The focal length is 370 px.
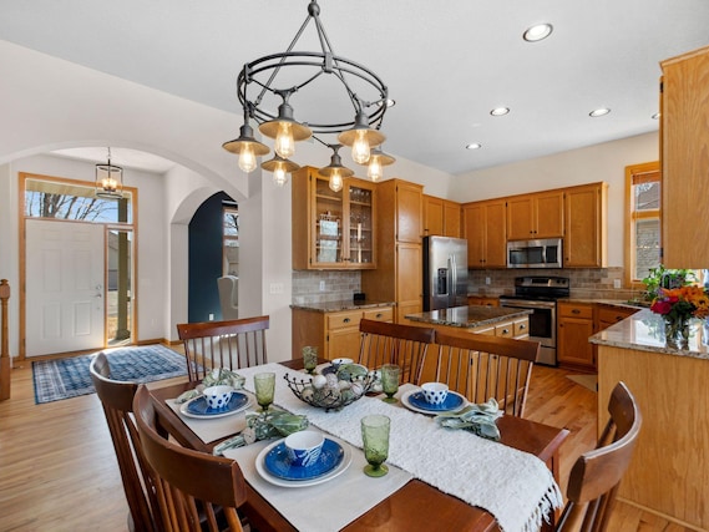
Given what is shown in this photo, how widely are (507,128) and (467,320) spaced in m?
2.49

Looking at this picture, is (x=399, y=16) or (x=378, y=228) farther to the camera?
(x=378, y=228)

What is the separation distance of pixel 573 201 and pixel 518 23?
2956 millimetres

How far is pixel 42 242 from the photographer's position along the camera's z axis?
17.6ft

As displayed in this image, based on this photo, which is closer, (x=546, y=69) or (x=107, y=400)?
(x=107, y=400)

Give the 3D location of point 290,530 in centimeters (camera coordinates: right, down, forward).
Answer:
(-13, 55, 78)

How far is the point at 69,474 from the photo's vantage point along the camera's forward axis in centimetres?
239

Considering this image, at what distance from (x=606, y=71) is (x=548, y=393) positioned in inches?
114

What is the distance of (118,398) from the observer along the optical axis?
104cm

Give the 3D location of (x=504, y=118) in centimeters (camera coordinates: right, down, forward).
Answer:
(156, -153, 376)

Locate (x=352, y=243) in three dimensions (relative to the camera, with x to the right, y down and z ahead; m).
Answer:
(-0.02, -0.27, 4.41)

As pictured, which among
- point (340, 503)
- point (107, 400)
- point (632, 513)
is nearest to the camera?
point (340, 503)

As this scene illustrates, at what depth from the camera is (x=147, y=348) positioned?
229 inches

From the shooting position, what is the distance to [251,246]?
3944 mm

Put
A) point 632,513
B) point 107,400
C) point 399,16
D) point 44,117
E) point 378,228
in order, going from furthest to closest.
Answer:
point 378,228 → point 44,117 → point 399,16 → point 632,513 → point 107,400

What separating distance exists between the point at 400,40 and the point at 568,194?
3.27 metres

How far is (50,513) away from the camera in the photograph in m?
2.01

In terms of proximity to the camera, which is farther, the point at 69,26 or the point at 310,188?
the point at 310,188

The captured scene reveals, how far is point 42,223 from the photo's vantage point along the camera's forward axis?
17.6 feet

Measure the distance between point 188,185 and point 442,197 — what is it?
3.91 m

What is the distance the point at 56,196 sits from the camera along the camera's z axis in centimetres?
554

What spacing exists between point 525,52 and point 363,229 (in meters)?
2.53

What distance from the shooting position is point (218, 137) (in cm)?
356
